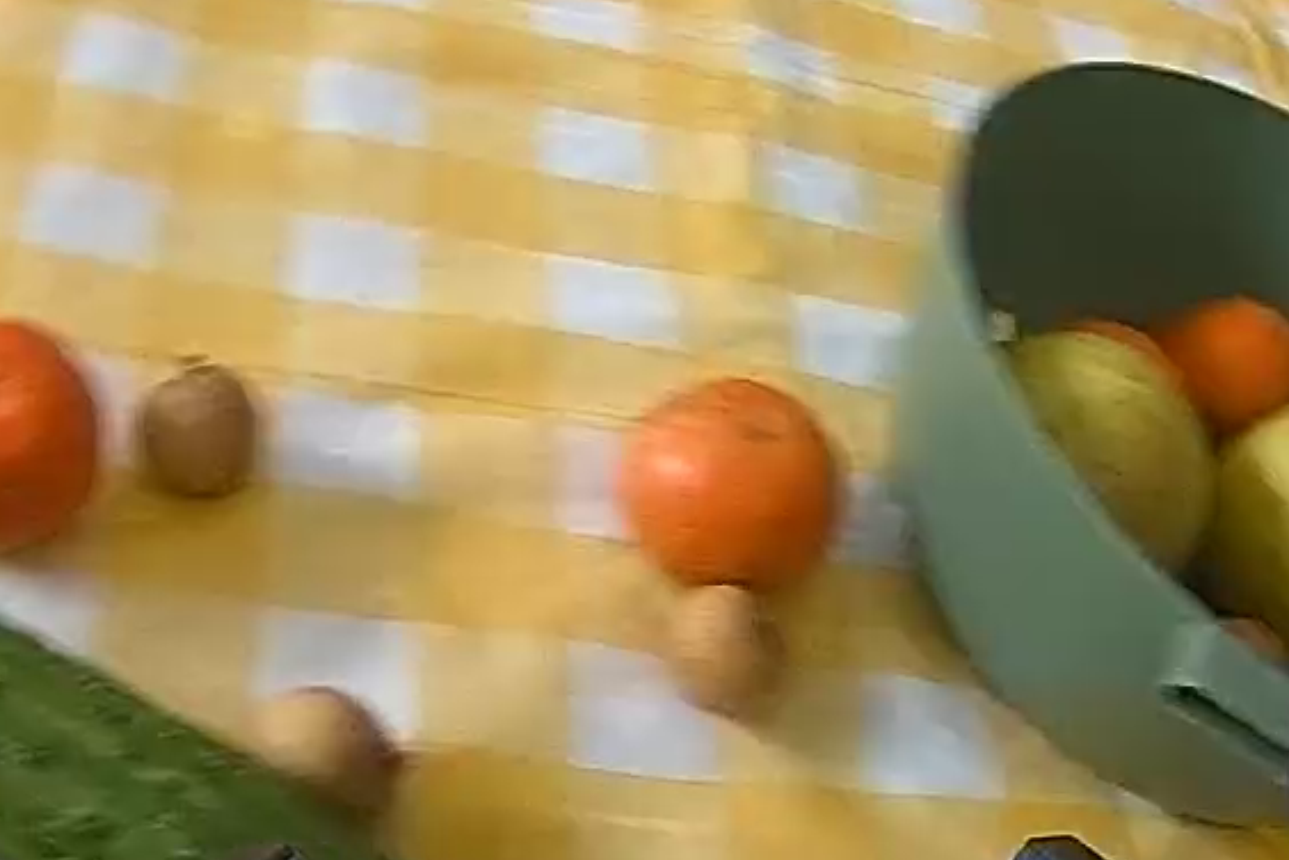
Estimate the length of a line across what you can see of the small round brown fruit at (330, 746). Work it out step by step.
Physical size: about 2.6 cm
Edge pixels: (269, 702), (392, 790)
Size in pixels = sqrt((392 - 269)^2 + (790 - 702)^2) = 151 px
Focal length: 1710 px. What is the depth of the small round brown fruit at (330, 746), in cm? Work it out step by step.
Distance from the camera = focal length * physical size / size in pixels = 1710 * 2.6 / 151 = 29.4 cm
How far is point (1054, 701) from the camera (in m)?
0.335
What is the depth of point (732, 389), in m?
0.350
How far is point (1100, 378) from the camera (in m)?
0.339
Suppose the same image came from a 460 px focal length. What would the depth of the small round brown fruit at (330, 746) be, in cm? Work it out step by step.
Distance from the camera = focal length * physical size / size in pixels = 460 * 2.6 / 151 = 7.9 cm
